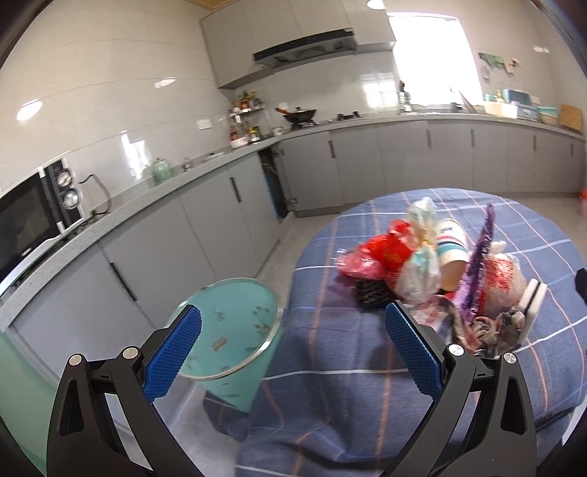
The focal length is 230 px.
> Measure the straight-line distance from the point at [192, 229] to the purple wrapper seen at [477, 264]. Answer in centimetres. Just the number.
94.3
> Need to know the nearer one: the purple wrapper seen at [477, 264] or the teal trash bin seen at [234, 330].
purple wrapper
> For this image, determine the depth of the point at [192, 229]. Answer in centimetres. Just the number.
89.5
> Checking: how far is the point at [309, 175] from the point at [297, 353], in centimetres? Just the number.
180.4
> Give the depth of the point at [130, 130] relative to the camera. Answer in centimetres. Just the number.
106.4
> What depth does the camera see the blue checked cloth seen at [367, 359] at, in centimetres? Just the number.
20.3
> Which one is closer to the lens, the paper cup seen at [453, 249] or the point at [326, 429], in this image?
point at [326, 429]
